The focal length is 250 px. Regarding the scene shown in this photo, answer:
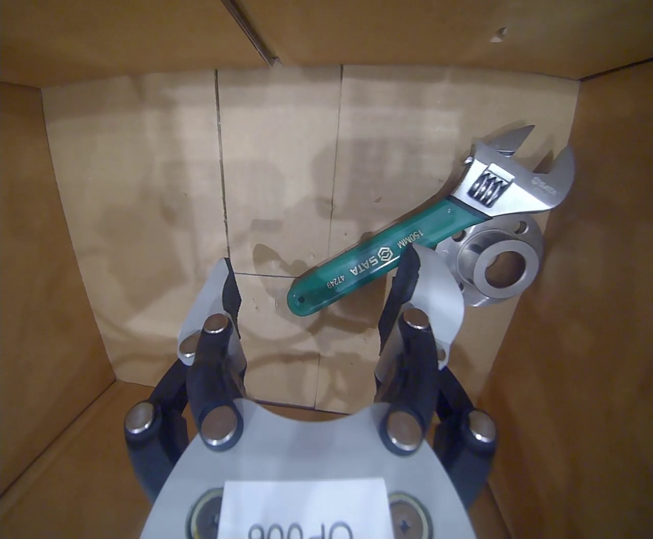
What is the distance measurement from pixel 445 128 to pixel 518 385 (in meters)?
0.14

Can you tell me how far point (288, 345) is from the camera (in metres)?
0.17

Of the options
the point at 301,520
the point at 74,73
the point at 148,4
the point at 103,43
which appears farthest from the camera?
the point at 74,73

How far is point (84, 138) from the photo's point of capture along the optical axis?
0.14 m

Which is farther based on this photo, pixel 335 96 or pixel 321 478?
pixel 335 96

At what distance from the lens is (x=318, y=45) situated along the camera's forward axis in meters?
0.09

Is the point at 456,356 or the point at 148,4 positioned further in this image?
the point at 456,356

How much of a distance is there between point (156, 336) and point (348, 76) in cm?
21.1

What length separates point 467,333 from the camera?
14.9 cm

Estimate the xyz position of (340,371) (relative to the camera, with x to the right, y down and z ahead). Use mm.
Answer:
(19, 77, 172)

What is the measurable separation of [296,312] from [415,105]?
122mm

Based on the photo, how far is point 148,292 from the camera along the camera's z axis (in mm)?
172

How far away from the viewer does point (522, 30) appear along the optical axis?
2.71 inches

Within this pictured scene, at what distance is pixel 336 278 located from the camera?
13.2 cm

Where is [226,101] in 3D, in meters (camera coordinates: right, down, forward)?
(-0.045, -0.083, 0.122)

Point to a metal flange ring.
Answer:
(502, 265)

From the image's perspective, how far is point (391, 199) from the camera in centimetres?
12.7

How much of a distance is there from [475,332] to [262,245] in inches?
5.64
